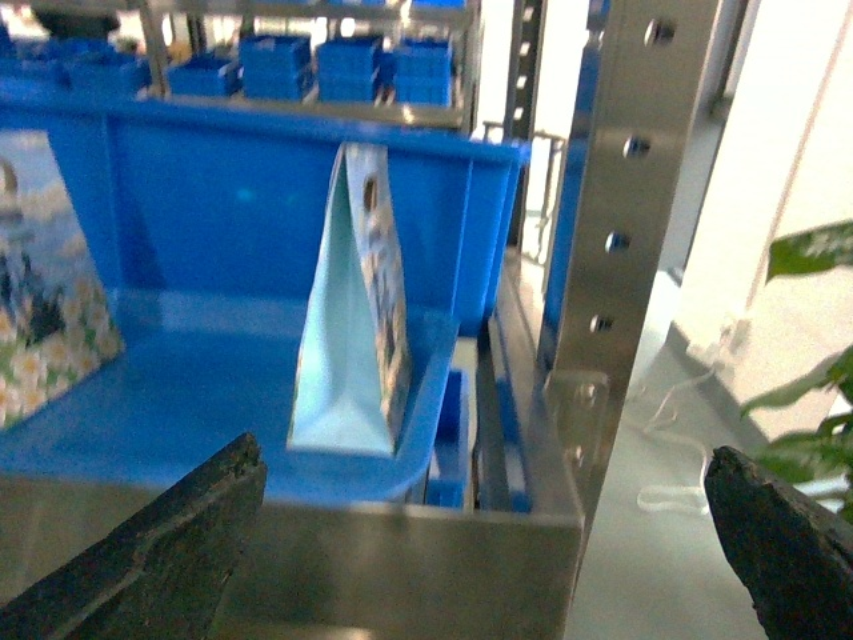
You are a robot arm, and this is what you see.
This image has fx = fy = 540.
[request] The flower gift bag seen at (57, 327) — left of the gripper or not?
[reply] yep
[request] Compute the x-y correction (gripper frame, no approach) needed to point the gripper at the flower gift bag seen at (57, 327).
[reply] 255 mm to the left; 98 mm down.
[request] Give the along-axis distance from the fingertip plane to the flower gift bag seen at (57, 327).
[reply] Roughly 216 mm.
